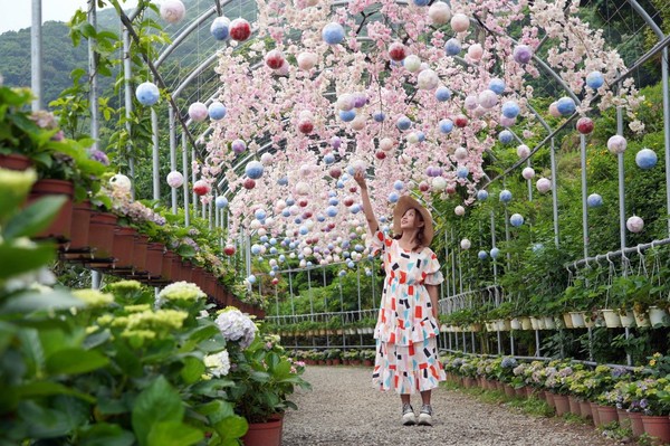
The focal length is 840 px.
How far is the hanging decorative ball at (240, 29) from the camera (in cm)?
455.7
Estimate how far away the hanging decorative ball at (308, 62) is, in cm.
507.0
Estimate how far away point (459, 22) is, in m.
4.988
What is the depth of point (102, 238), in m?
2.799
